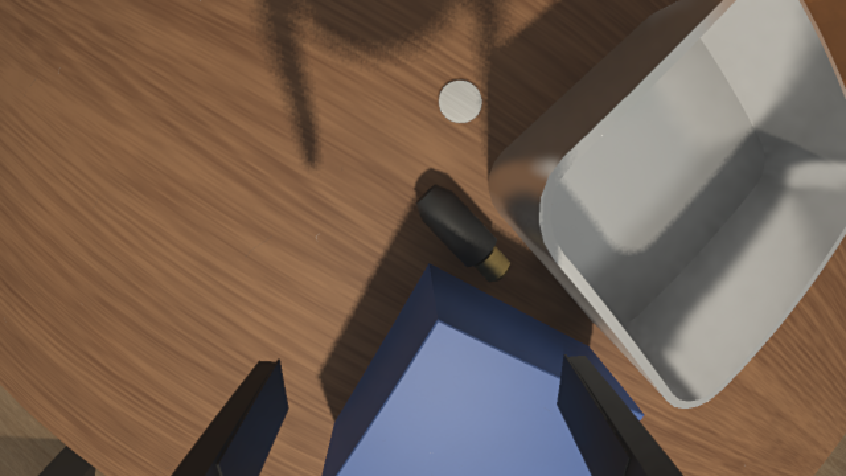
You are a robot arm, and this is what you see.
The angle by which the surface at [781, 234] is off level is 90 degrees.
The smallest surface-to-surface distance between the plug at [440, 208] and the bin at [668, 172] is 0.8 cm.
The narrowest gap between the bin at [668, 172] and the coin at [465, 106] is 1.9 cm.
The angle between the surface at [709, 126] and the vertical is 90 degrees.
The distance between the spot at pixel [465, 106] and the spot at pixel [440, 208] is 4.7 cm.
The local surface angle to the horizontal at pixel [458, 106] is 0 degrees.
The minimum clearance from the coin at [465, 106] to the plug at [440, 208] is 2.9 cm.
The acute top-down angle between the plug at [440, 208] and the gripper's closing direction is 47 degrees.
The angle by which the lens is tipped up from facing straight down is 13 degrees.
